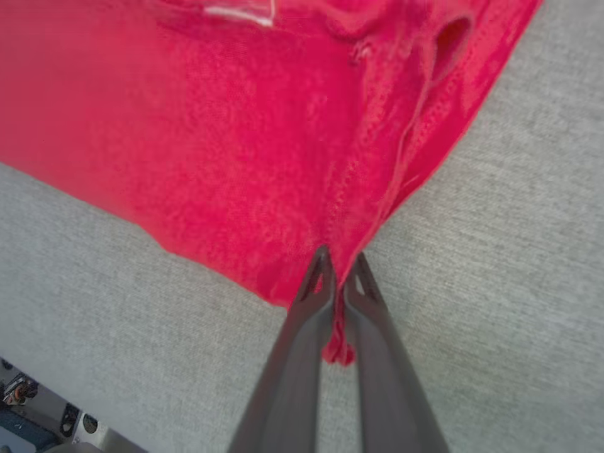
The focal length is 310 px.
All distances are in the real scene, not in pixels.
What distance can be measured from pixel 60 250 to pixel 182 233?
0.072 metres

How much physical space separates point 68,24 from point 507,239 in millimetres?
191

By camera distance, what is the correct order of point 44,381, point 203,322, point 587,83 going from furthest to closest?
point 44,381
point 203,322
point 587,83

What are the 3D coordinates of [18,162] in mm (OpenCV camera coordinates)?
(-130, -30, 146)

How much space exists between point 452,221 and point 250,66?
0.296ft

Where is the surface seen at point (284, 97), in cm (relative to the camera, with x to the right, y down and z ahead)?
(-0.6, -4.5, 10.9)

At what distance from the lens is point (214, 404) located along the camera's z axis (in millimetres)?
136

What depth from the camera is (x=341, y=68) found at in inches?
4.02

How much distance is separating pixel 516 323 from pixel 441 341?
25mm

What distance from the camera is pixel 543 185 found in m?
0.094

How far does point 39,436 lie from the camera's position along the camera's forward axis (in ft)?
1.309

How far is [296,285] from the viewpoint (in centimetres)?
11.2

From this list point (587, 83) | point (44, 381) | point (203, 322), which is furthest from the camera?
point (44, 381)

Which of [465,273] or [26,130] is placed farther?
[26,130]

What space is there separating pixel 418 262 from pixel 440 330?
0.025 m

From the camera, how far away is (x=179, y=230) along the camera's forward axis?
12.6 centimetres

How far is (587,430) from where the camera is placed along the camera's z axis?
3.71 inches

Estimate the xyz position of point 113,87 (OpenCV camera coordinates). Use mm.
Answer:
(-76, -56, 127)

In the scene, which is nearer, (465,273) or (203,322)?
(465,273)

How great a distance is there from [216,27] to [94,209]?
0.305 ft

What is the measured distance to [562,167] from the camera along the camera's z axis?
92 millimetres

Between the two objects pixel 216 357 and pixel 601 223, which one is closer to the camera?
pixel 601 223

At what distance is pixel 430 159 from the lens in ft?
0.327
